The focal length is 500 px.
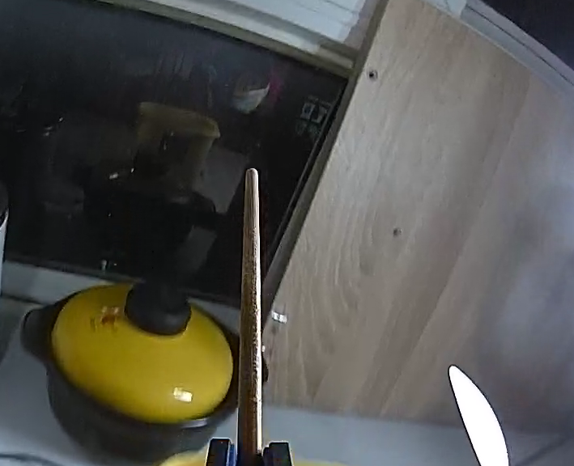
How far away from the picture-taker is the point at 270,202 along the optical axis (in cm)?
53.0

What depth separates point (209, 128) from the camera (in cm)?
47.9

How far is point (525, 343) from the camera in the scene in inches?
22.10

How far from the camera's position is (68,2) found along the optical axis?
0.386 meters

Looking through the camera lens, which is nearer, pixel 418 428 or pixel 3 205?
pixel 3 205

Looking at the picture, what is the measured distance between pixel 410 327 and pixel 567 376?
325 millimetres

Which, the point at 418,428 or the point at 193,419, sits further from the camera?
the point at 418,428

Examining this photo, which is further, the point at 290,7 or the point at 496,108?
the point at 496,108

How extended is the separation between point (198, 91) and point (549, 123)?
0.350 m

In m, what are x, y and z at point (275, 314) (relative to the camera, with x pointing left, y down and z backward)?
(0.010, 0.073, -0.445)

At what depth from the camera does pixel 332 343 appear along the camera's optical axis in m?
0.475

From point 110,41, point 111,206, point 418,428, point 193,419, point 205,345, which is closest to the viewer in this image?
point 193,419

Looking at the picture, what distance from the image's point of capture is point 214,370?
35.9 centimetres

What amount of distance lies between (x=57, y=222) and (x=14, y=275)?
74 mm

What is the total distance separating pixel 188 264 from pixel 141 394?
0.796 ft

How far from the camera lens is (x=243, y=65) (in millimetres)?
458

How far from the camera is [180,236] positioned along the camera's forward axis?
523 mm

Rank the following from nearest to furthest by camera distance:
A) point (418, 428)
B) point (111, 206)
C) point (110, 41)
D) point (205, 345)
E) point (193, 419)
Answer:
point (193, 419)
point (205, 345)
point (110, 41)
point (111, 206)
point (418, 428)

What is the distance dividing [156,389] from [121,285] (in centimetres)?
10.4

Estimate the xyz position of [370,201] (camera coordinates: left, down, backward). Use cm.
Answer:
(-7.3, -2.9, -43.5)

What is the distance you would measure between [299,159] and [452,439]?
376 millimetres

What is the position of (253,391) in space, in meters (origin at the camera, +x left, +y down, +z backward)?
(0.008, 0.041, -0.125)

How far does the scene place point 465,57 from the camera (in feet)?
1.356
